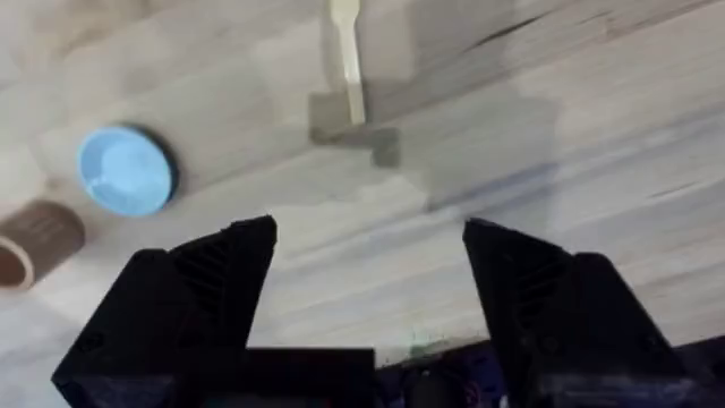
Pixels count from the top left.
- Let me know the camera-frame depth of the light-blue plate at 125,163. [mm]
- 352 mm or so.
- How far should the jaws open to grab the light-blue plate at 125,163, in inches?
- Around 3.1 in across.
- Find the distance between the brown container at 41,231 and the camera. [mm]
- 346 mm.
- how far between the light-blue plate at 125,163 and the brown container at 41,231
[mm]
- Around 88 mm.
